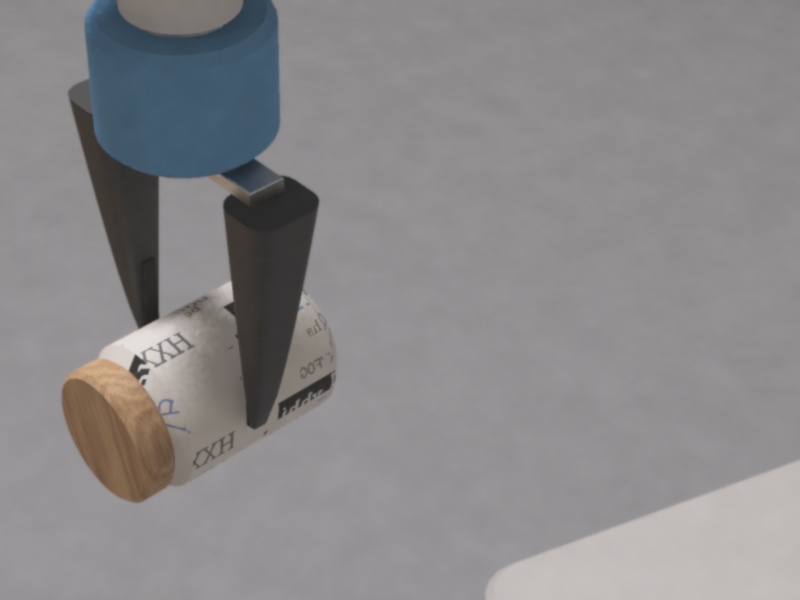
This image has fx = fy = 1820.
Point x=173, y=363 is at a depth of sixty-eight centimetres.
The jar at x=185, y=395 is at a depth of sixty-eight centimetres.
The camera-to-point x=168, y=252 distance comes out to two hundred forty-six centimetres.
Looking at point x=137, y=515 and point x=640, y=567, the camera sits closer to point x=640, y=567.
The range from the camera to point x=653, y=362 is two hundred thirty-five centimetres.
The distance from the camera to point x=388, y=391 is two hundred twenty-seven centimetres.
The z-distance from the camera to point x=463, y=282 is two hundred forty-five centimetres.
